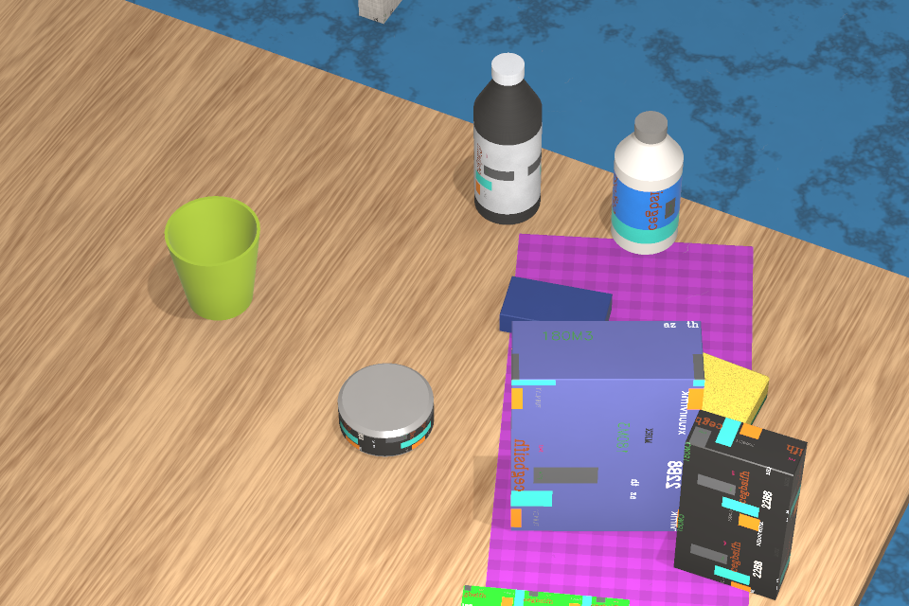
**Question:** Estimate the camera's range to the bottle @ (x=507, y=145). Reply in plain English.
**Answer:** In camera coordinates, the bottle @ (x=507, y=145) has a depth of 233 centimeters.

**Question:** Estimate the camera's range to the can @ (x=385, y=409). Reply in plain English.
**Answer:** In camera coordinates, the can @ (x=385, y=409) has a depth of 222 centimeters.

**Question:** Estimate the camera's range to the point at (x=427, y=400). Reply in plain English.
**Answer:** In camera coordinates, the point at (x=427, y=400) has a depth of 222 centimeters.

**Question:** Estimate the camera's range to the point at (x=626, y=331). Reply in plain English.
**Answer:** In camera coordinates, the point at (x=626, y=331) has a depth of 205 centimeters.

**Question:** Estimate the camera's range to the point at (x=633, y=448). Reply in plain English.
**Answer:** In camera coordinates, the point at (x=633, y=448) has a depth of 208 centimeters.

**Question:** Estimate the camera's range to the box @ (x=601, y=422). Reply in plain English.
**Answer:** In camera coordinates, the box @ (x=601, y=422) has a depth of 205 centimeters.

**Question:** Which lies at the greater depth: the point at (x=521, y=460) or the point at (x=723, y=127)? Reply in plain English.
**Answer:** Between the point at (x=521, y=460) and the point at (x=723, y=127), the more distant from the lens is the point at (x=723, y=127).

